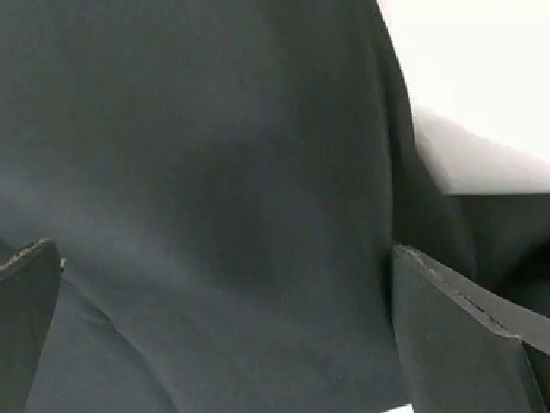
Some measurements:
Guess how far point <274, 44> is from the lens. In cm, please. 18.1 centimeters
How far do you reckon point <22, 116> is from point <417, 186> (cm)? 15.3 centimeters
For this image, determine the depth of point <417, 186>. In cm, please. 21.0 centimeters
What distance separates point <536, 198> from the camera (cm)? 22.0 centimeters
